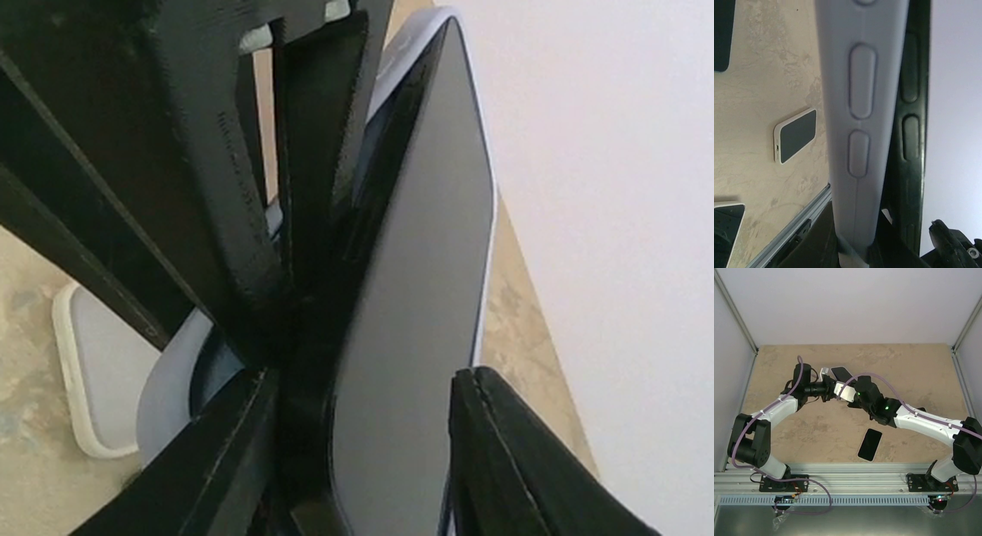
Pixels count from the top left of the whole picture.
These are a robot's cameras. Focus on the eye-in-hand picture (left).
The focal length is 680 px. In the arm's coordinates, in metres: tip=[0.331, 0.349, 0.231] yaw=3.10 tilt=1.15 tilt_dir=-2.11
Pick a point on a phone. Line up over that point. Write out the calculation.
Phone: at (415, 279)
Where the gripper would land: (359, 406)
Error right in the image ≈ 0.024 m
Error up in the image ≈ 0.027 m
Image right, in the arm's axes = (cos(yaw), sin(yaw)) = (cos(3.10), sin(3.10)) = (-0.999, 0.042)
Image up, in the arm's axes = (-sin(yaw), cos(yaw)) = (-0.042, -0.999)
Move = error right · image right + error up · image up = 0.024 · (-0.999, 0.042) + 0.027 · (-0.042, -0.999) = (-0.025, -0.026) m
Target = tip + move = (0.331, 0.349) + (-0.025, -0.026) = (0.306, 0.323) m
Length of the move = √((-0.025)² + (-0.026)²) = 0.036 m
Lined up already (within 0.02 m)? 0.036 ≥ 0.02, so no
